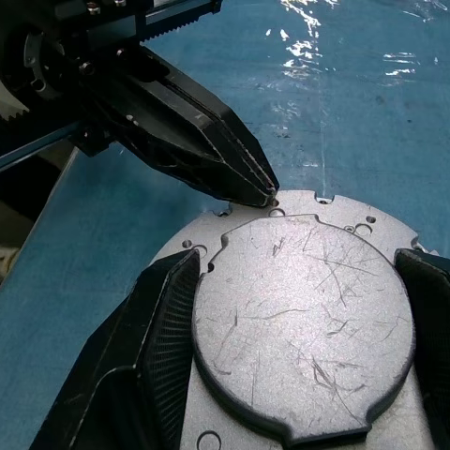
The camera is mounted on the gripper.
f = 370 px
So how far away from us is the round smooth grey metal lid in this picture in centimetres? 8.3 cm.
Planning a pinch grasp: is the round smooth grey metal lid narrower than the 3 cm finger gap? no
